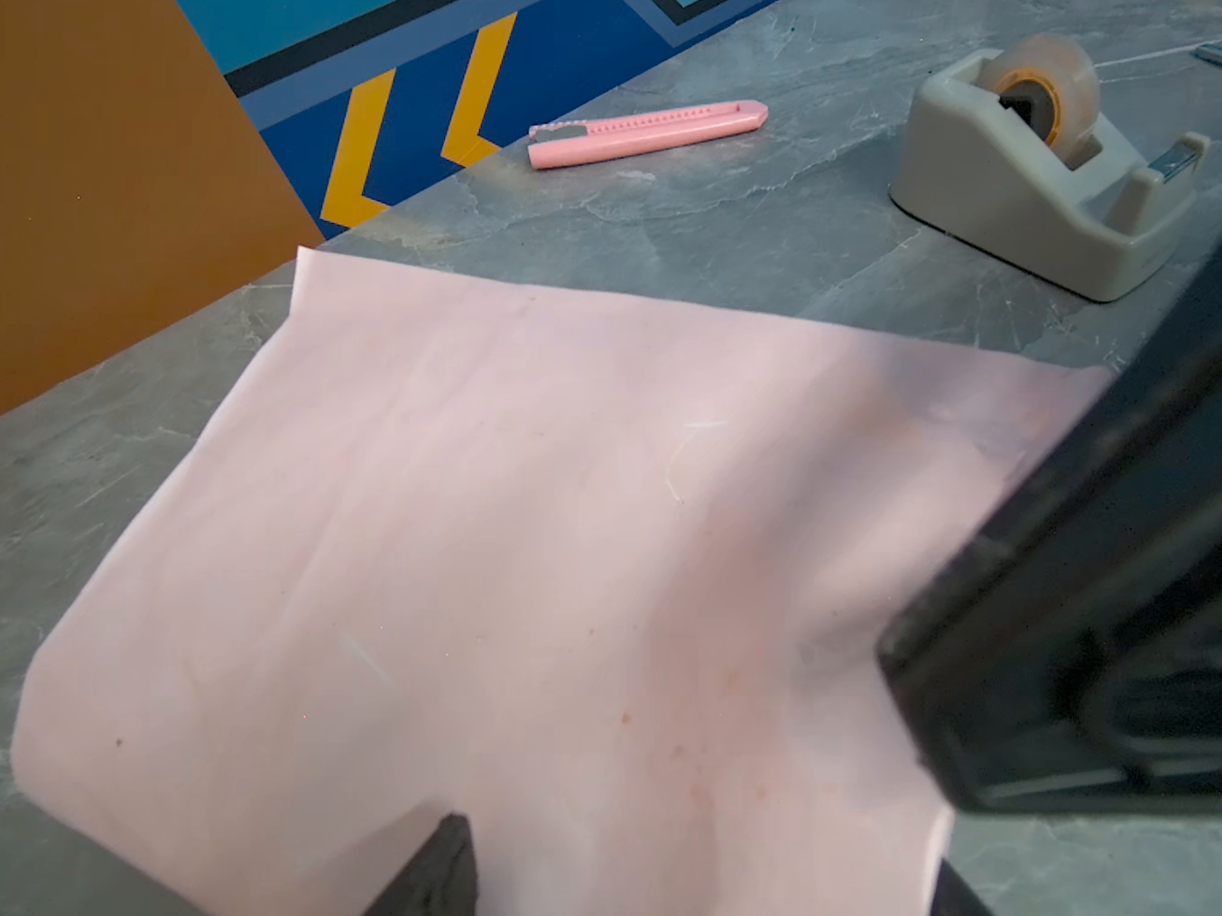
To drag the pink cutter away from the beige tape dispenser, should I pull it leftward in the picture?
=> Yes.
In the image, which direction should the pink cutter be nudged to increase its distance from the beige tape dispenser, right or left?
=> Left.
